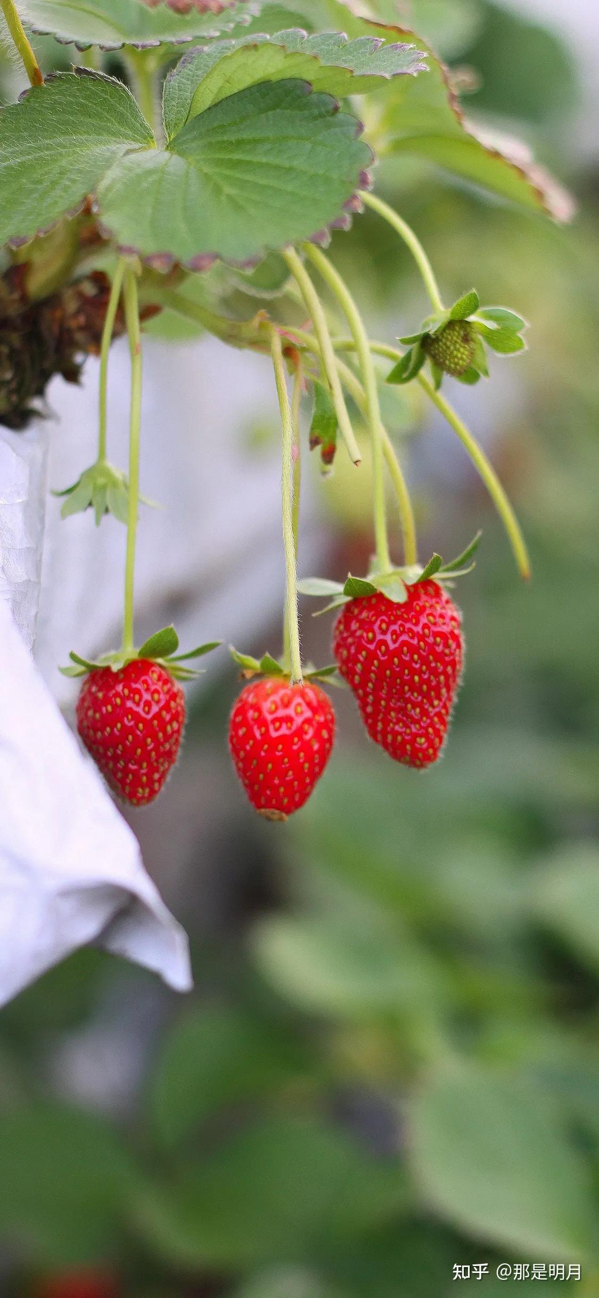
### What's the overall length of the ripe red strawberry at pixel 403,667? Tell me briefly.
Roughly 42 mm at its longest.

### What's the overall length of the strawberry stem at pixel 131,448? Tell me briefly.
Roughly 85 mm at its longest.

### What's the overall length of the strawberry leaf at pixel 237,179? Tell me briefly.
Roughly 54 mm at its longest.

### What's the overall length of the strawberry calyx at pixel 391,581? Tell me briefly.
Roughly 42 mm at its longest.

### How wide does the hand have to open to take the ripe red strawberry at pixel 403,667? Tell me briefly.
Maybe 29 mm.

